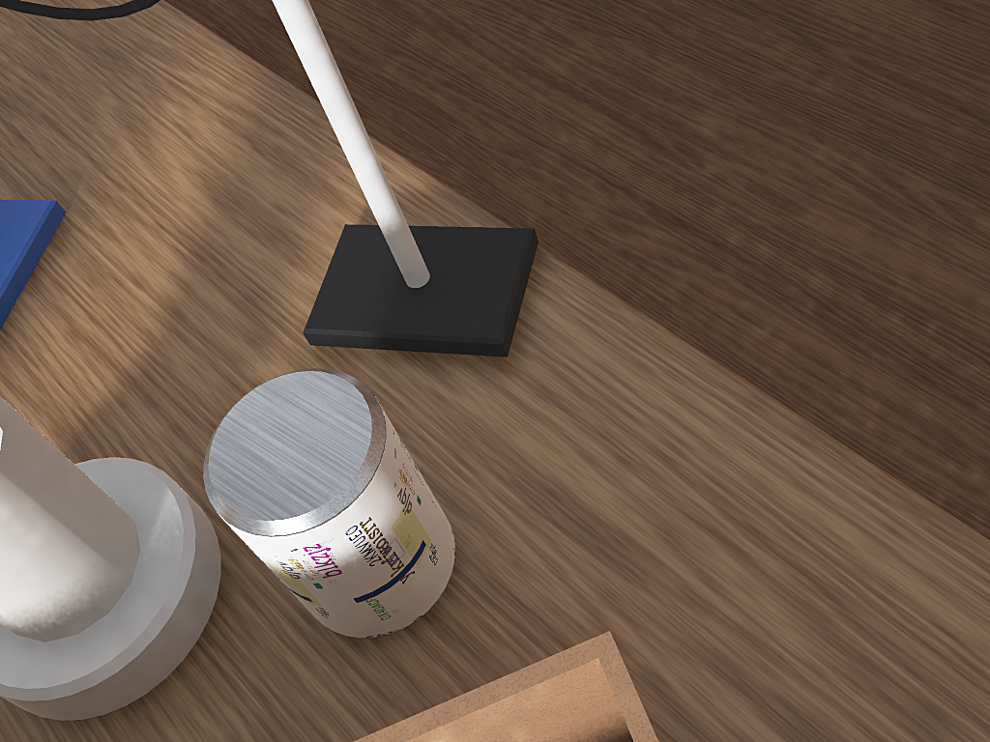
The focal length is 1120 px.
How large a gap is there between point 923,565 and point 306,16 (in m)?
0.333

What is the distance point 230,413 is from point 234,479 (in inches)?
1.24

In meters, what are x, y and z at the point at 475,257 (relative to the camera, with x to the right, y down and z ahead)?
(-0.010, -0.060, 0.585)

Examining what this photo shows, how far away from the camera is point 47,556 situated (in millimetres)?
449

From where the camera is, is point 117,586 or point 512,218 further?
point 512,218

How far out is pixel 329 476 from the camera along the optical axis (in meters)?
0.411

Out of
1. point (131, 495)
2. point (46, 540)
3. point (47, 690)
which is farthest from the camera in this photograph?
point (131, 495)

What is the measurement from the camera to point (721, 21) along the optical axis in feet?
5.798

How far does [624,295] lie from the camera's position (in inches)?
59.22

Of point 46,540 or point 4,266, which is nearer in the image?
point 46,540

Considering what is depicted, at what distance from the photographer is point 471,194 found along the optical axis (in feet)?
5.511

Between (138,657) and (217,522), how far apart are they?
85 mm

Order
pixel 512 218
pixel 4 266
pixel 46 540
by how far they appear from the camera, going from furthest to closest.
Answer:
pixel 512 218, pixel 4 266, pixel 46 540

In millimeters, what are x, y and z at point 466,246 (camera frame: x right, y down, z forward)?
(-15, -66, 591)

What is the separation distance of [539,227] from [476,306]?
41.75 inches

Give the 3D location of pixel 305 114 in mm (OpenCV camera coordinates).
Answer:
(-121, -163, 709)

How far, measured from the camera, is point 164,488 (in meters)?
0.521

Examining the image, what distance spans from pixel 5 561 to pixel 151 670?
8.9cm

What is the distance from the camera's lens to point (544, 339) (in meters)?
0.563

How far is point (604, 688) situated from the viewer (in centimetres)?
35.8

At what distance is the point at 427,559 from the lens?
0.470 m

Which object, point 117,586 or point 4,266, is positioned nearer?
point 117,586

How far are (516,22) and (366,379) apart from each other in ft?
4.731
